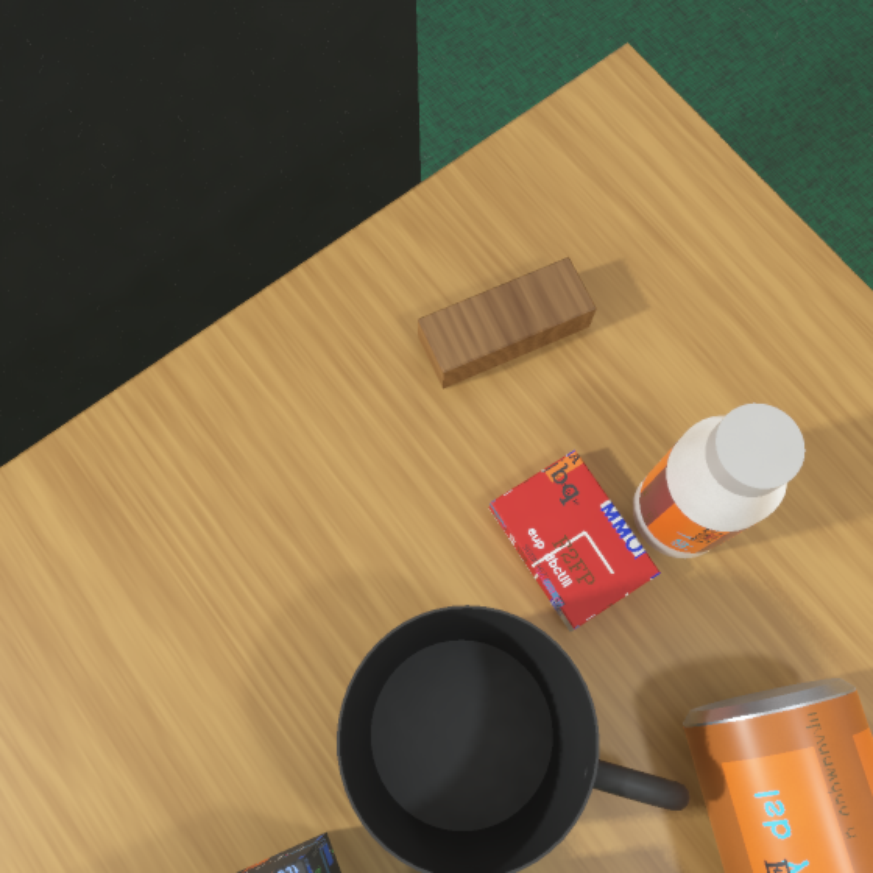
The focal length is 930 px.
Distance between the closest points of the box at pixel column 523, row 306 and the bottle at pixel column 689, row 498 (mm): 75mm
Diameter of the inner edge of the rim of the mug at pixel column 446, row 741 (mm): 87mm
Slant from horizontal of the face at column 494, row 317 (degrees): 0 degrees
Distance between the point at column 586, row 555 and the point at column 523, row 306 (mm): 115mm
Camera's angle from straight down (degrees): 16 degrees
